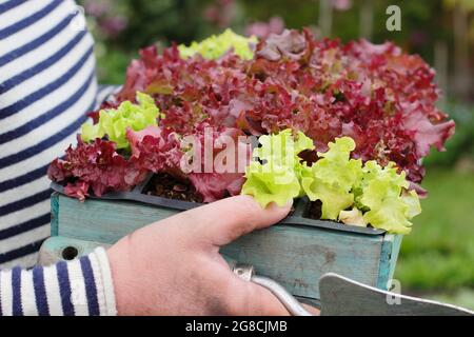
[request] Report the depth value at the teal painted crate near [260, 248]. Use cm.
[reply] 110.4 cm.
